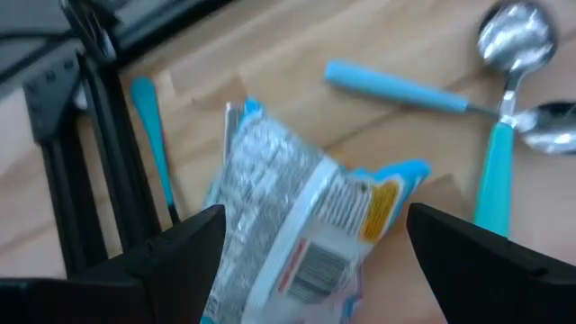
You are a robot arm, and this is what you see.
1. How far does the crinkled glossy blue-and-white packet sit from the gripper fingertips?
2.8cm.
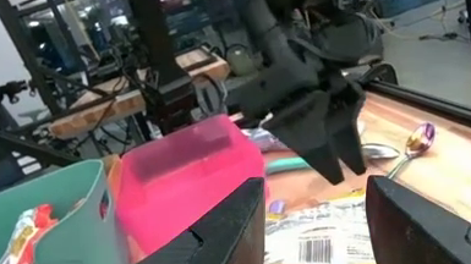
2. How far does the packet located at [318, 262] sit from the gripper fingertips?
23.0cm.
